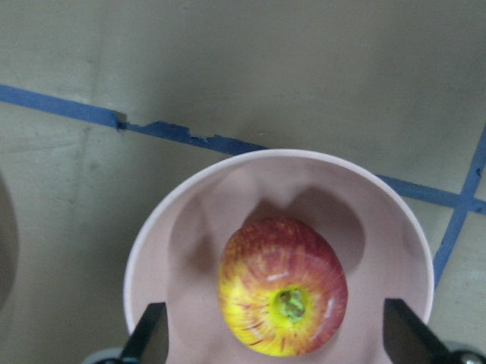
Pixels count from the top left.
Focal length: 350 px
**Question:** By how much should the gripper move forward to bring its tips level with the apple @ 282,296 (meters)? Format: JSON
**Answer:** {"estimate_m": 0.014}

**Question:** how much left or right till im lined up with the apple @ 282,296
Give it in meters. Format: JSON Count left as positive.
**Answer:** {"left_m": -0.006}

